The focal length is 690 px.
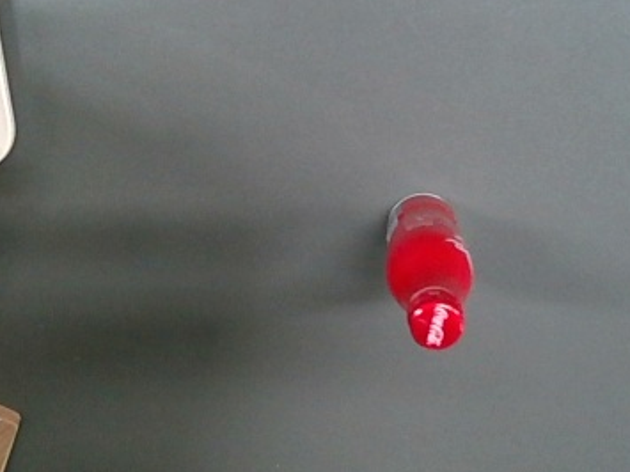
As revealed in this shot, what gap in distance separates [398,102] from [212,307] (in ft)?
0.721

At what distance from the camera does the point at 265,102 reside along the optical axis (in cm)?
50.7

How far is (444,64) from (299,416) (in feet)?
1.011

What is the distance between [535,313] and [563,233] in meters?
0.068

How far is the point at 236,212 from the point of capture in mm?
533

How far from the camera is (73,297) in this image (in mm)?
566

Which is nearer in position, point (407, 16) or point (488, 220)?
point (407, 16)

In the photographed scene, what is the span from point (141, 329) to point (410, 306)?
0.946ft

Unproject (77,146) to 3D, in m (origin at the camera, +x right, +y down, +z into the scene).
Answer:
(-0.180, -0.068, 0.530)

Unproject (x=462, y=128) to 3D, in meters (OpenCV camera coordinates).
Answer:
(0.108, -0.079, 0.499)

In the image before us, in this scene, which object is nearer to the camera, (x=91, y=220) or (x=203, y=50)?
(x=203, y=50)

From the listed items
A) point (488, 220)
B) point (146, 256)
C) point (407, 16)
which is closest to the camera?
point (407, 16)

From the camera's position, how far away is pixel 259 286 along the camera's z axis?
1.799 feet

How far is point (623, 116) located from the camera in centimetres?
48.5

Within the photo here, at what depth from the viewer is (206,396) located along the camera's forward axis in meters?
0.581

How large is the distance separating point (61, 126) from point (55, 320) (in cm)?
16.1

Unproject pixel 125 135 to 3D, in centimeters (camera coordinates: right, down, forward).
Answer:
(-14.2, -7.5, 52.4)

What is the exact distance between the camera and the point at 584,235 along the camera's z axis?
511mm

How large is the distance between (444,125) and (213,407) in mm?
302

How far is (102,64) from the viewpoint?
511 millimetres

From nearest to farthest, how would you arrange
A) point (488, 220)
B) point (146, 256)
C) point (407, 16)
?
point (407, 16) → point (488, 220) → point (146, 256)

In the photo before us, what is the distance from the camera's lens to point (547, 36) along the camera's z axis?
47.5 cm

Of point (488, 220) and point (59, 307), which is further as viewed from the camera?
point (59, 307)
